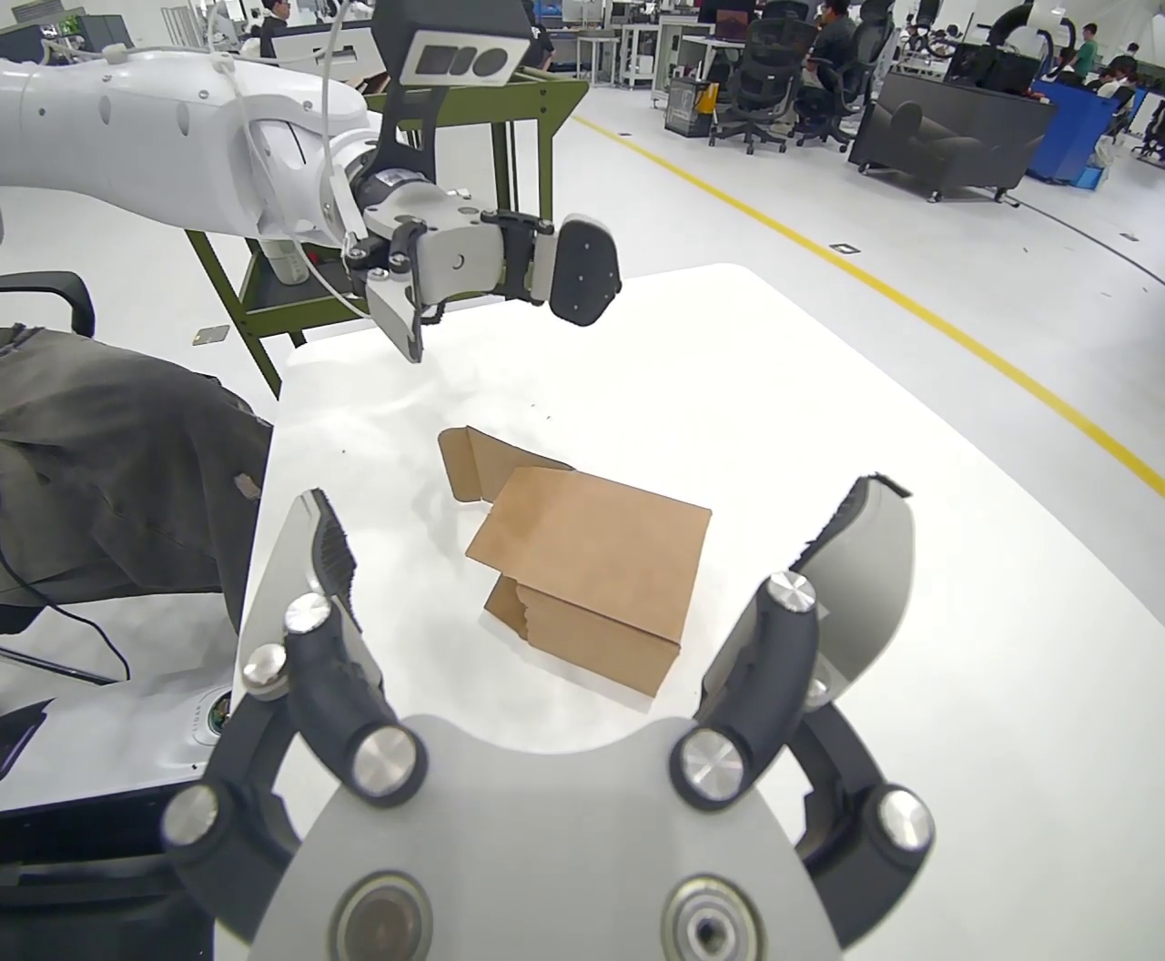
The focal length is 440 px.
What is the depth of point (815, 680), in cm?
7.5
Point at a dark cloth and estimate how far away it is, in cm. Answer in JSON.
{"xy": [110, 473], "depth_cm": 42.7}
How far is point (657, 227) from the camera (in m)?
2.377
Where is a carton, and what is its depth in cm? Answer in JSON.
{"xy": [599, 544], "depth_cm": 22.9}
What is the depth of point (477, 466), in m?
0.313
